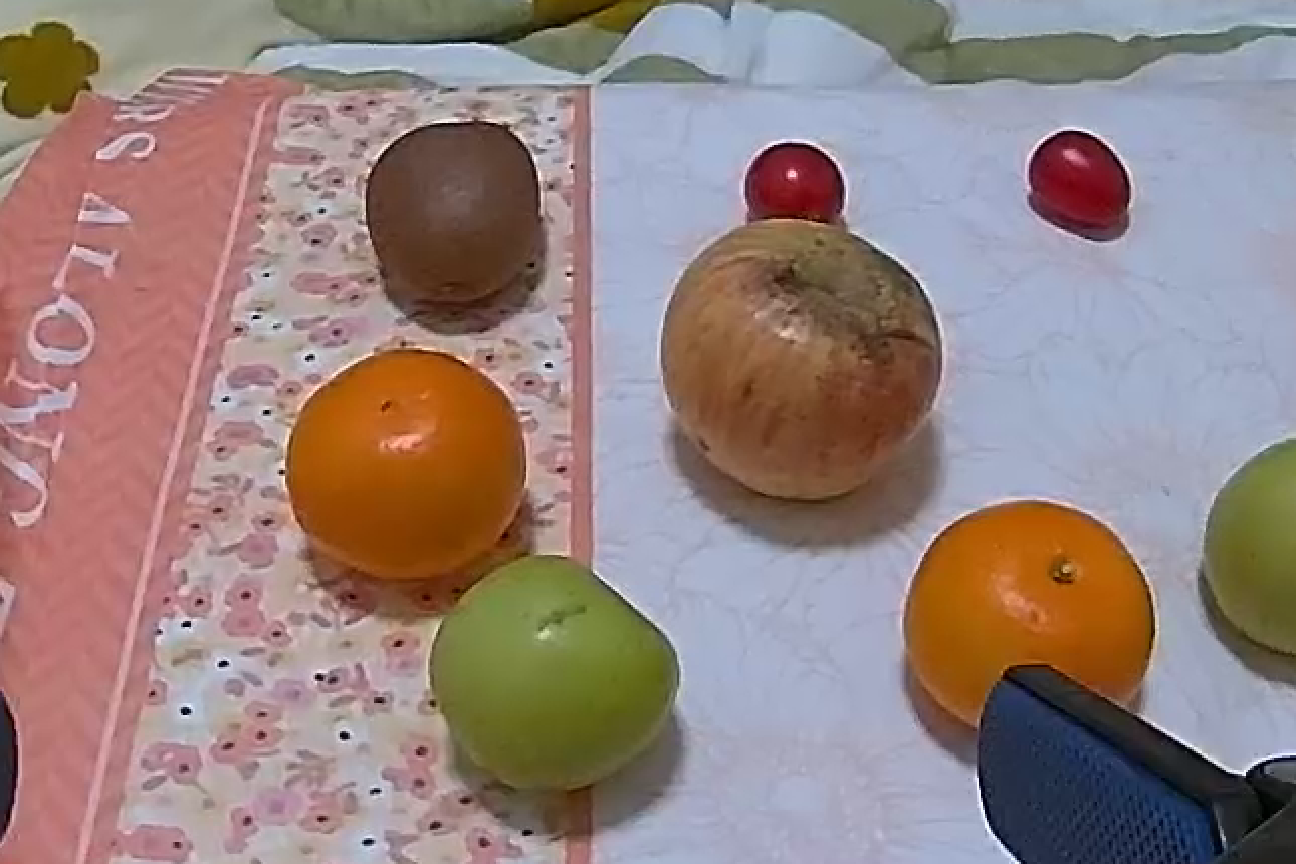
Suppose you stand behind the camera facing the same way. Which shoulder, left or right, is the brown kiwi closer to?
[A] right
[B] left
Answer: [B]
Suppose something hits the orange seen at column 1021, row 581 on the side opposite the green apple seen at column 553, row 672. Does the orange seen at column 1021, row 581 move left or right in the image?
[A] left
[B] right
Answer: [A]
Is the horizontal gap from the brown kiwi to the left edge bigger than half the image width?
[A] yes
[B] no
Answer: [B]
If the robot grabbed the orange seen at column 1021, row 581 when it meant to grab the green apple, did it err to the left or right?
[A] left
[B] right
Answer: [B]
